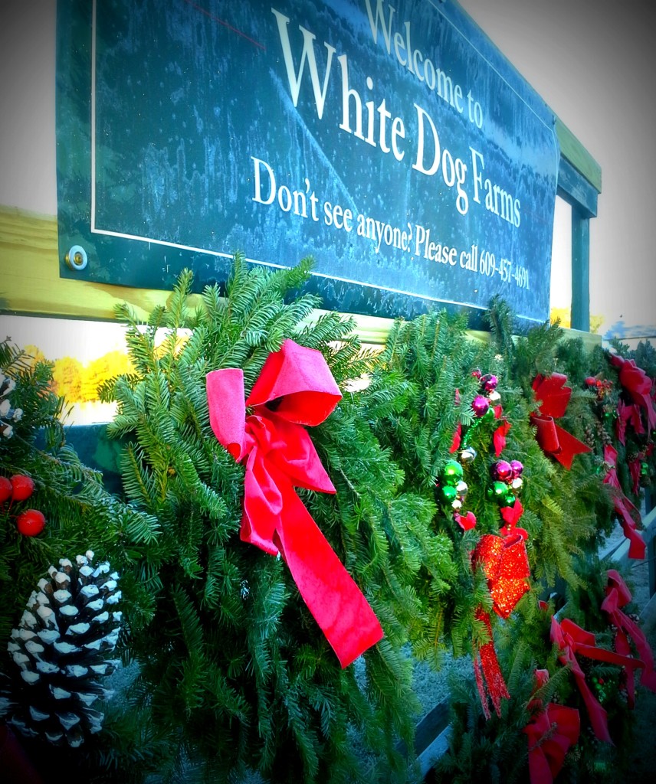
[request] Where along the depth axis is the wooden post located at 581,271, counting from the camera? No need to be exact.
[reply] Maybe 232 cm.
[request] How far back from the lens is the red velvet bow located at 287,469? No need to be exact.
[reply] It's roughly 72 cm from the lens.
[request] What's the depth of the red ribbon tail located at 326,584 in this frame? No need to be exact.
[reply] The red ribbon tail located at 326,584 sits about 73 cm away.
